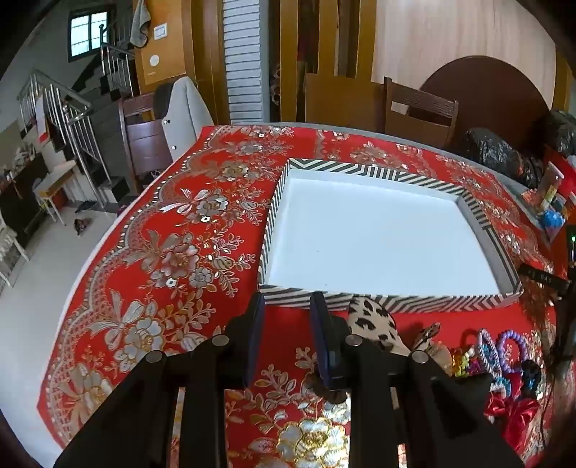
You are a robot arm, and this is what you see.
Q: Please tell me the depth of the spot at pixel (388, 325) as seen from the camera. In metres, please. Just the number.
A: 0.124
Q: I want to know how far the spot at pixel (394, 146) is from the camera. In metres, please. Just the number.
A: 0.484
Q: So how far away from us is the spot at pixel (159, 269) in this picture, in metres? Just the number.
A: 0.230
